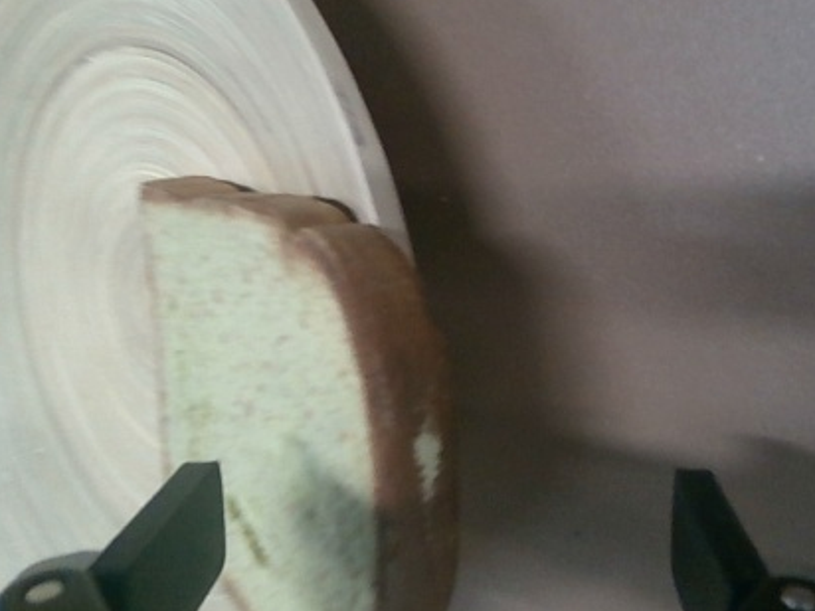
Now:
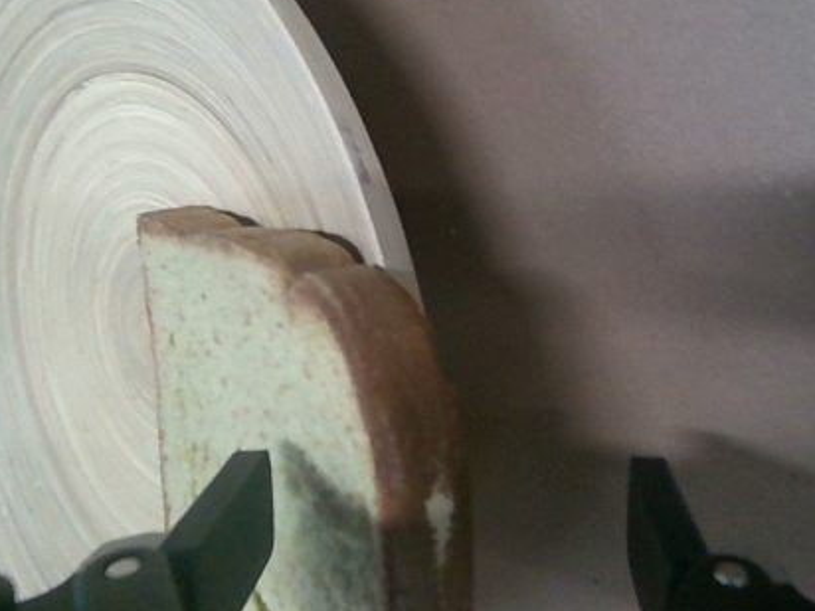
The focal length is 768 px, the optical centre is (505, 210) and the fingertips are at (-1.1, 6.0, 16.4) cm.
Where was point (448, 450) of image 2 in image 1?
[436, 392]
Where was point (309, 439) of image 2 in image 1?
[305, 387]
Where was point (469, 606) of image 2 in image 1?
[456, 541]
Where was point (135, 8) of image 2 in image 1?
out of view
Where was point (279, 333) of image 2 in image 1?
[277, 287]
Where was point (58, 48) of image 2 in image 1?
[61, 23]
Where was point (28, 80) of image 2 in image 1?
[31, 54]
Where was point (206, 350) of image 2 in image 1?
[206, 310]
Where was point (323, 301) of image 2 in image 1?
[319, 253]
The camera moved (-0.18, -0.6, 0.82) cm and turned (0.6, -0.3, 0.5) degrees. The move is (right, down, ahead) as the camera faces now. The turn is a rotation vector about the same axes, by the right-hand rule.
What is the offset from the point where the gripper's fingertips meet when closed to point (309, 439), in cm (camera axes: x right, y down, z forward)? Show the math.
Same point in image 1: (305, 387)
Lens distortion: small
Corrected for the turn = (305, 387) rotated by (-0.6, 0.3, -0.5) degrees = (310, 397)
Shift in y = 397 - 439 = -42 px
Pixels from centre = 397 - 210 = 187 px
Depth = (focal length * move down - pixels from centre * move ahead) / shift = (768 * (-0.6) - 187 * 0.82) / (-42) = (-460.8 - 153.34) / (-42) = -614.14 / (-42) = 14.6 cm
Right of the camera = (x - centre x) * depth / focal length = (309 - 505) * 14.6 / 768 = -3.7 cm
Down from the camera = (y - centre y) * depth / focal length = (439 - 210) * 14.6 / 768 = 4.4 cm
Offset = (right, down, depth) - fingertips = (-3.7, 4.4, 14.6) - (-1.1, 6.0, 16.4) = (-2.6, -1.6, -1.8) cm
Between the fingers? no
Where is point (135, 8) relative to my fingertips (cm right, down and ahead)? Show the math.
Same point in image 1: out of view, so can't triangulate
Depth by eye ~ 22.8 cm
Right of the camera ~ -11.1 cm
Down from the camera ~ -6.1 cm
Offset = (right, down, depth) - fingertips = (-11.1, -6.1, 22.8) - (-1.1, 6.0, 16.4) = (-10.0, -12.1, 6.4) cm
Between the fingers? no
